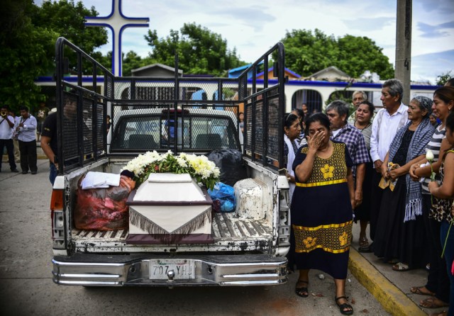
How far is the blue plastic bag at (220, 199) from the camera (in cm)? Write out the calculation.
Endpoints: (221, 182), (221, 212)
Real span: about 32.6 cm
Span in the image = 212 - 182 = 30 px
Focal length: about 430 px
Depth = focal length * real span / span in the image = 430 * 32.6 / 30 = 467.3 cm
